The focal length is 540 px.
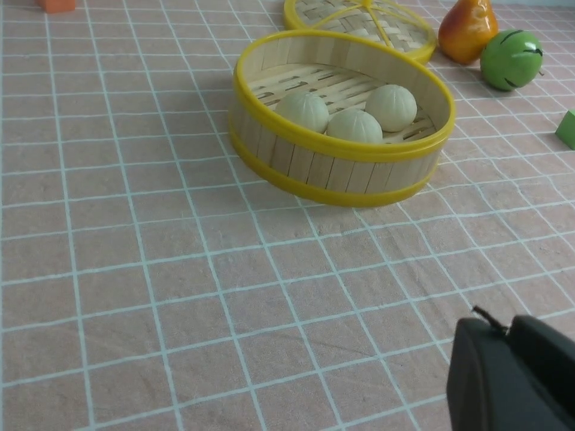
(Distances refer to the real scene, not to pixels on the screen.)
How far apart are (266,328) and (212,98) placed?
31.5cm

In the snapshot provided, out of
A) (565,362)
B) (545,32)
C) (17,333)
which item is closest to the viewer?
(565,362)

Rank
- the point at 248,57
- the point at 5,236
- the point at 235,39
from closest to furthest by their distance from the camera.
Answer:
the point at 5,236, the point at 248,57, the point at 235,39

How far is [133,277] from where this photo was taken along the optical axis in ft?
1.335

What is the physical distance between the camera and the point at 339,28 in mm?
742

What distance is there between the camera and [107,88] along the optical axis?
587 millimetres

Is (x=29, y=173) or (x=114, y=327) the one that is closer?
(x=114, y=327)

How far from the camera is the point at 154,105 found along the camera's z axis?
581mm

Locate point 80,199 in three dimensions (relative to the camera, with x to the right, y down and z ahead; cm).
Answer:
(-17.4, -1.4, 45.6)

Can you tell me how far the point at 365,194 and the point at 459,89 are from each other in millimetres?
325

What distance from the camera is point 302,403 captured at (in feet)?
1.173

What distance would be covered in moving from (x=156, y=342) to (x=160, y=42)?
448mm

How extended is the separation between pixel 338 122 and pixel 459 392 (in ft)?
1.345

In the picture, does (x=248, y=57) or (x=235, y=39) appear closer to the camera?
(x=248, y=57)

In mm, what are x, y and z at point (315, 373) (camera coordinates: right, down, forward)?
(20, 111, 376)

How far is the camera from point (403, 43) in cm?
74.0

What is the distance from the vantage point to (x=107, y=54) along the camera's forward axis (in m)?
0.641

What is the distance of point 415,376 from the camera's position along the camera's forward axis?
1.283 ft

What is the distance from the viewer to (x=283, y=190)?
1.691 feet

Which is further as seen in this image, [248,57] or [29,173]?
[248,57]

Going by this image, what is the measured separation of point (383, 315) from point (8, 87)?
432mm

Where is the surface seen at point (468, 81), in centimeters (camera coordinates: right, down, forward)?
(25.6, -18.9, 76.8)

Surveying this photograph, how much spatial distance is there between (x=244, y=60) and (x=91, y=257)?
0.257 meters
